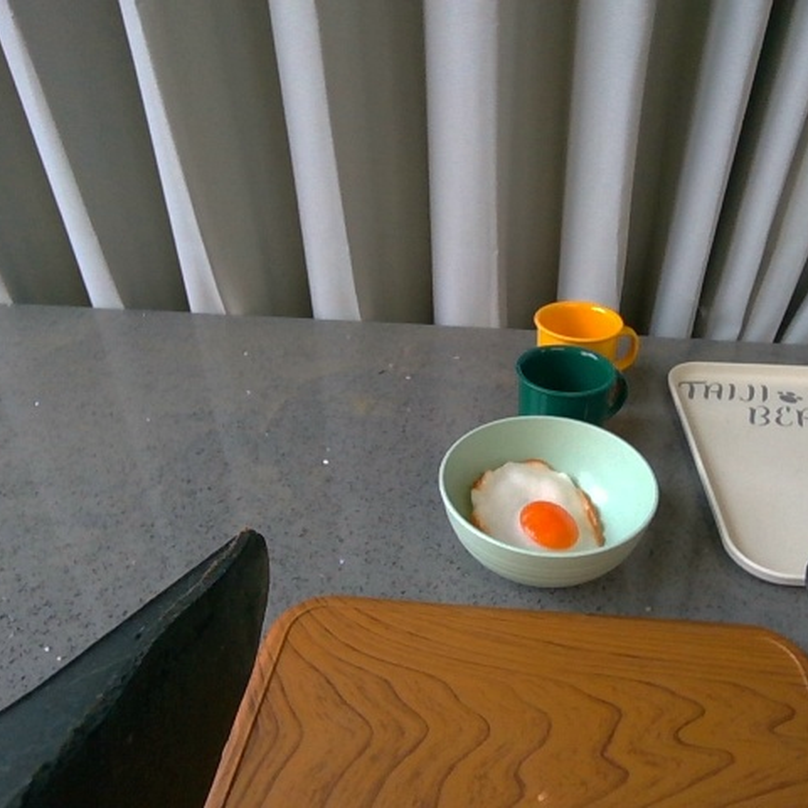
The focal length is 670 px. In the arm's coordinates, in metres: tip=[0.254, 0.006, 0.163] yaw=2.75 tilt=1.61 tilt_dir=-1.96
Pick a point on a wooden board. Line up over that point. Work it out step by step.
Wooden board: pixel (381, 702)
Going straight down, the gripper lands: below the image
Error right in the image ≈ -0.045 m
Error up in the image ≈ 0.140 m
Image right, in the arm's axes = (cos(yaw), sin(yaw)) = (cos(2.75), sin(2.75)) = (-0.924, 0.382)
Image up, in the arm's axes = (-sin(yaw), cos(yaw)) = (-0.382, -0.924)
Move = error right × image right + error up × image up = -0.045 × (-0.924, 0.382) + 0.140 × (-0.382, -0.924) = (-0.012, -0.147) m
Goal = tip + move = (0.254, 0.006) + (-0.012, -0.147) = (0.242, -0.141) m
Length of the move = √((-0.012)² + (-0.147)²) = 0.147 m
Lined up before moving (within 0.02 m)? 0.147 ≥ 0.02, so no
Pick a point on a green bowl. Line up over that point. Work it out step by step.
Green bowl: pixel (610, 470)
Going straight down, the gripper lands: below the image
Error right in the image ≈ 0.087 m
Error up in the image ≈ 0.286 m
Image right, in the arm's axes = (cos(yaw), sin(yaw)) = (cos(2.75), sin(2.75)) = (-0.924, 0.382)
Image up, in the arm's axes = (-sin(yaw), cos(yaw)) = (-0.382, -0.924)
Move = error right × image right + error up × image up = 0.087 × (-0.924, 0.382) + 0.286 × (-0.382, -0.924) = (-0.190, -0.231) m
Goal = tip + move = (0.254, 0.006) + (-0.190, -0.231) = (0.064, -0.225) m
Length of the move = √((-0.190)² + (-0.231)²) = 0.299 m
Lined up before moving (within 0.02 m)? 0.299 ≥ 0.02, so no
